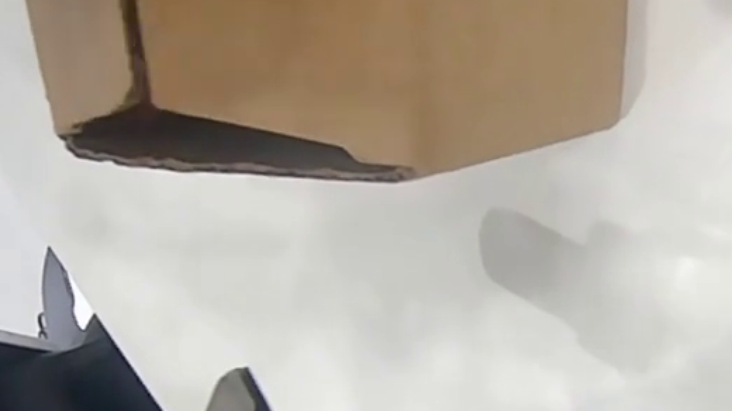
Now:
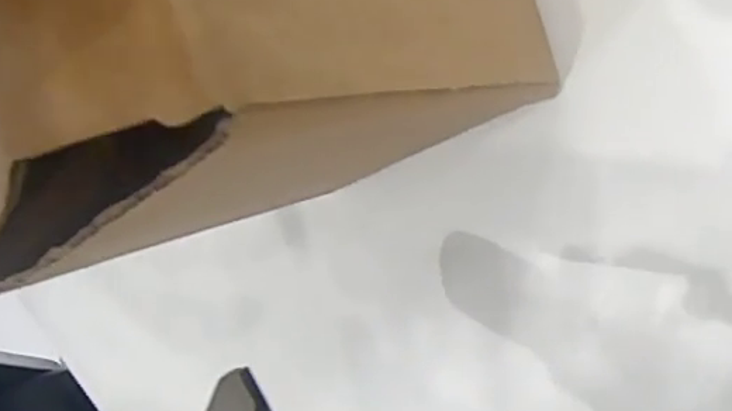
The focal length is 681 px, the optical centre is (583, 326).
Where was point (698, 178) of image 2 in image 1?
[718, 162]
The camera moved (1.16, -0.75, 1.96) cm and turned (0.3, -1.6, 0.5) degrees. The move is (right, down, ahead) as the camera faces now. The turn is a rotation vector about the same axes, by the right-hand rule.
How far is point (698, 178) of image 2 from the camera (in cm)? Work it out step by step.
Same point in image 1: (718, 162)
Lens distortion: small
Without the rotation = (718, 162) rotated by (-0.3, 1.6, -0.5) degrees = (736, 164)
Disparity in x = 736 - 698 = 38 px
Pixels from centre = 736 - 583 = 153 px
Depth = (focal length × move right - pixels from centre × move ahead) / disparity = (681 × 1.16 - 153 × 1.96) / 38 = (789.96 - 299.88) / 38 = 490.08 / 38 = 12.9 cm
